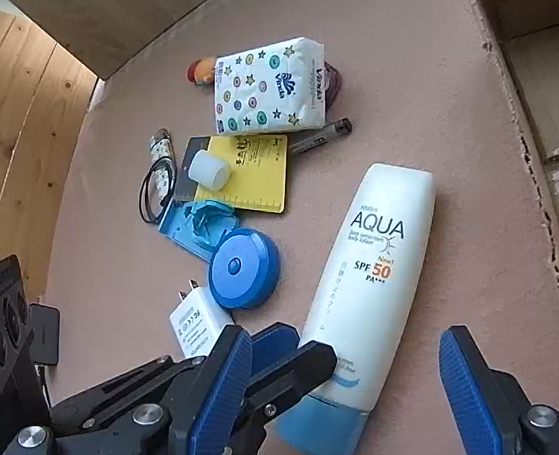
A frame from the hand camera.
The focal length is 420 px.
1. Estimate depth: the point at (320,295). (Unit: metres) No need to be exact.
0.19 metres
2. Next: the point at (468,402) or the point at (506,141), which is closer to the camera?
The point at (468,402)
3. Distance from the point at (212,152) to the point at (508,215), in metres? No need to be exact.
0.20 metres
